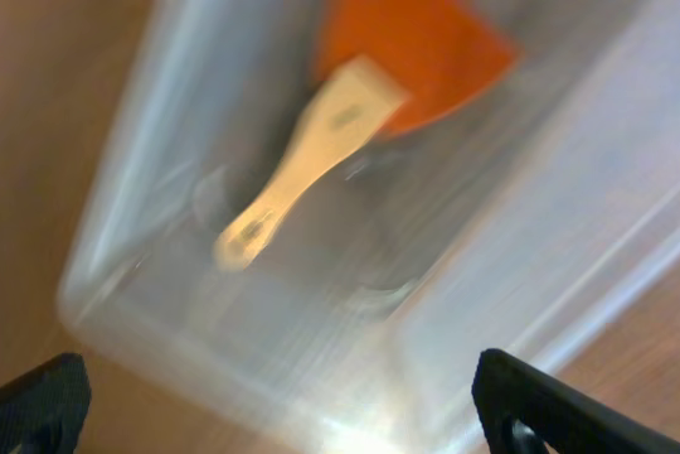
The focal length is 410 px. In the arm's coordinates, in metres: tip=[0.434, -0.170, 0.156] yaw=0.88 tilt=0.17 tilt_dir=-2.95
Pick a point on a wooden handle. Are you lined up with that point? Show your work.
Wooden handle: at (317, 139)
Spot straight below the gripper: (320, 192)
Offset right in the image: about -0.001 m
Offset up in the image: about 0.034 m
Image right, in the arm's axes = (cos(yaw), sin(yaw)) = (cos(0.88), sin(0.88)) = (0.637, 0.771)
Image up, in the arm's axes = (-sin(yaw), cos(yaw)) = (-0.771, 0.637)
Move = offset right * image right + offset up * image up = -0.001 * (0.637, 0.771) + 0.034 * (-0.771, 0.637) = (-0.027, 0.021) m
Goal = tip + move = (0.434, -0.170) + (-0.027, 0.021) = (0.407, -0.149) m
Length of the move = sqrt((-0.027)^2 + 0.021^2) = 0.034 m
Lined up (within 0.02 m)? 0.034 >= 0.02, so no
